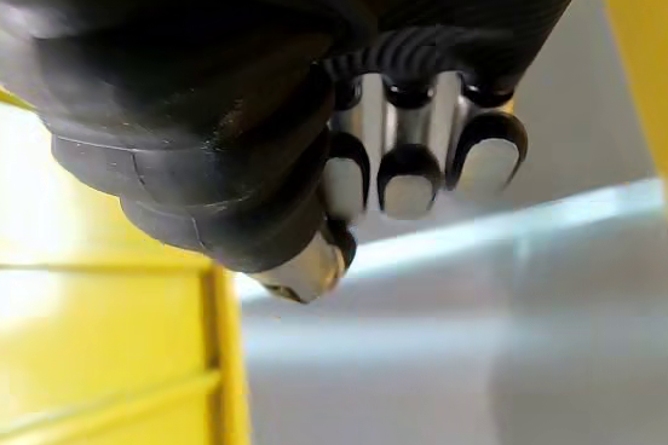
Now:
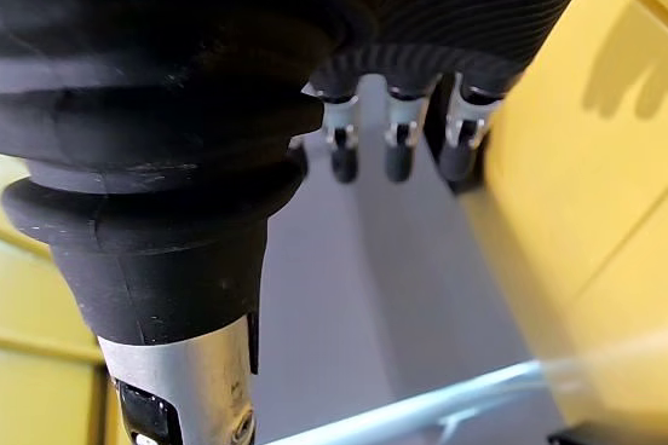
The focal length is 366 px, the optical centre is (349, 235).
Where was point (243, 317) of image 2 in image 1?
on the gripper
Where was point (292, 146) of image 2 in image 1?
on the gripper
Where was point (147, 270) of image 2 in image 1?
on the gripper
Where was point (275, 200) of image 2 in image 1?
on the gripper
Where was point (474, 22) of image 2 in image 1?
on the gripper
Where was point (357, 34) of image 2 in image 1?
on the gripper
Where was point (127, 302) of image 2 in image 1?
on the gripper
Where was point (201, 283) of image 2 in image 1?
on the gripper
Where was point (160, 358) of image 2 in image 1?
moved
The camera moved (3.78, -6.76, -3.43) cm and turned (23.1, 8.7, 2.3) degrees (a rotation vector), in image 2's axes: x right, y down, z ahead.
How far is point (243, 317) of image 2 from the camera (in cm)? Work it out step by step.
In image 1: it moves with the camera, so can't triangulate
Depth by eye ≈ 7.8 cm
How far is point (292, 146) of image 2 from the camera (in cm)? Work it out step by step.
In image 1: it moves with the camera, so can't triangulate
Depth by eye ≈ 7.7 cm
